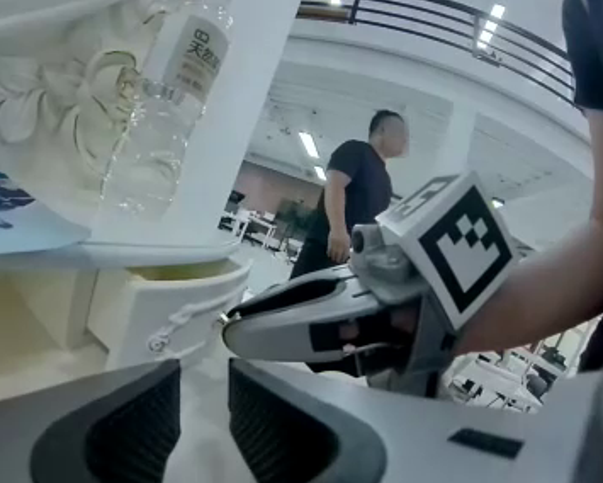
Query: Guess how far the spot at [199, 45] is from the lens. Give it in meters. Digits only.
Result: 0.156
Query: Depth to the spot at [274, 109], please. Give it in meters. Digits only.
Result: 3.758
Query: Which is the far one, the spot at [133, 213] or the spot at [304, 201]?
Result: spot at [304, 201]
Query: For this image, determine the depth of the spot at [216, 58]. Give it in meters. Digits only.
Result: 0.174
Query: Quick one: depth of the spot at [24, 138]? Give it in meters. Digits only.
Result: 0.106
